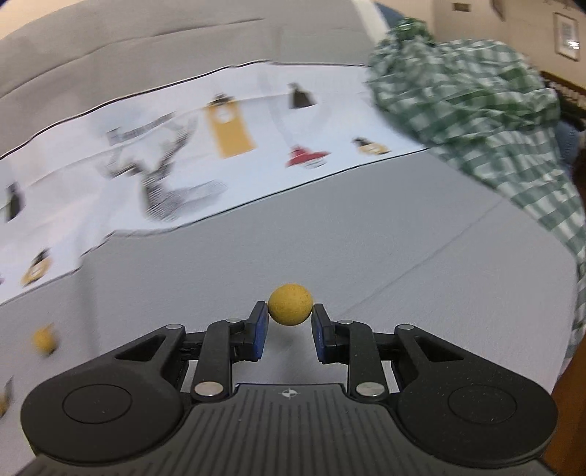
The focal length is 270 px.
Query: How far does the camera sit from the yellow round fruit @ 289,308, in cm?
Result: Approx. 14.1 centimeters
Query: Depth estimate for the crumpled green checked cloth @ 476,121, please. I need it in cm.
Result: Approx. 41.7 centimeters
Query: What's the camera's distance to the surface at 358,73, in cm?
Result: Approx. 59.0 centimeters
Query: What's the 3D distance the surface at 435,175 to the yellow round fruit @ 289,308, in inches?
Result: Approx. 14.9 inches
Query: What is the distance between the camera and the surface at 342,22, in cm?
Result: Approx. 55.7 centimeters
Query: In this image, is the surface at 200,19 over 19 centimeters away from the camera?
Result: Yes
